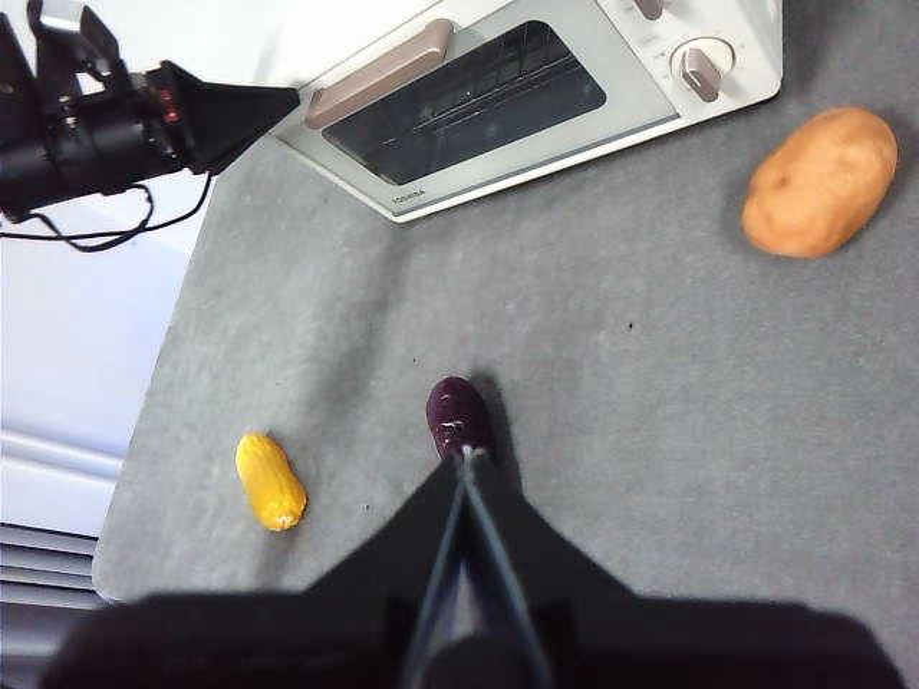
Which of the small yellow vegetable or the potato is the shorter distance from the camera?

potato

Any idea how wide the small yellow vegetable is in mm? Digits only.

47

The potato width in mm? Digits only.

65

